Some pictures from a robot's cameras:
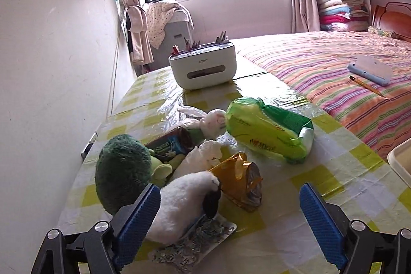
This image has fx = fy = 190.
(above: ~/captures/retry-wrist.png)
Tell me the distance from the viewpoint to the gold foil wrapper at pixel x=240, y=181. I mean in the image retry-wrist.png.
It's 21.4 centimetres away.
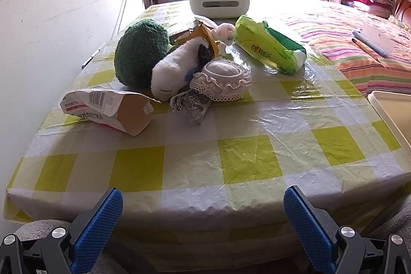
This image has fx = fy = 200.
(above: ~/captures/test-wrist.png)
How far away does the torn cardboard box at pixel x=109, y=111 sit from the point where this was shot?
Approximately 17.6 centimetres.
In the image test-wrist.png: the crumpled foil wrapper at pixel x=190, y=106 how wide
That'd be about 3.1 centimetres.
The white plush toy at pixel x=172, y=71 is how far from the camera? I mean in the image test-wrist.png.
The camera is 22.9 centimetres from the white plush toy at pixel x=172, y=71.
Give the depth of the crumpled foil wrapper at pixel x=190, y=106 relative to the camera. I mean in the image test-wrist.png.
Depth: 24.3 centimetres.
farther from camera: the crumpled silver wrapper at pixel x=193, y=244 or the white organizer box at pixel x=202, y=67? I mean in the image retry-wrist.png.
Probably the white organizer box.
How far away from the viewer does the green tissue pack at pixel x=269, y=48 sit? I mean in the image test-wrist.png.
Around 29.9 centimetres.
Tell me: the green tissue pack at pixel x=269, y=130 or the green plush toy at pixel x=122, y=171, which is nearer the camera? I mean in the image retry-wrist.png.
That would be the green plush toy.
